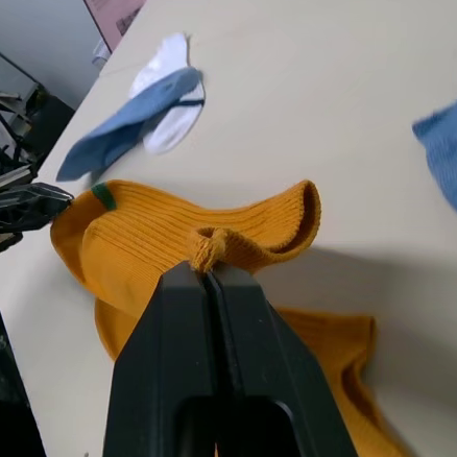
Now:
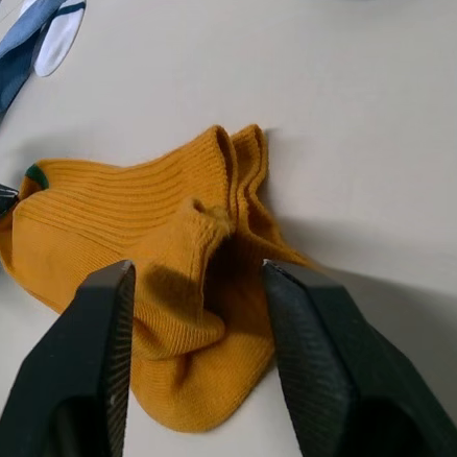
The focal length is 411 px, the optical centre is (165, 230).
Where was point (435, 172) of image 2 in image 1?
out of view
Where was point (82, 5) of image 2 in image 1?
[201, 102]
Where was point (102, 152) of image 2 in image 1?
hidden
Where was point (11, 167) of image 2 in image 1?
hidden
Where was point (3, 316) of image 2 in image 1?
[83, 375]
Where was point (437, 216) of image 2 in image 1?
out of view
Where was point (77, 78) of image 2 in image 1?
[188, 173]
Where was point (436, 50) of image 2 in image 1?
out of view
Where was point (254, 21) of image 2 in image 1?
[377, 203]
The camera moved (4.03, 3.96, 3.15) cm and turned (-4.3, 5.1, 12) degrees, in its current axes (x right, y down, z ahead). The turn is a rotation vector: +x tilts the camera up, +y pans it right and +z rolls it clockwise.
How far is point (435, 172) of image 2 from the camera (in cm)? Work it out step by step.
Match in image 1: out of view, so can't triangulate
Depth ≈ 9.8 cm
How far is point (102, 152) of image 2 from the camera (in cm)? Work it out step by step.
Match in image 1: hidden, so can't triangulate
Depth ≈ 23.2 cm
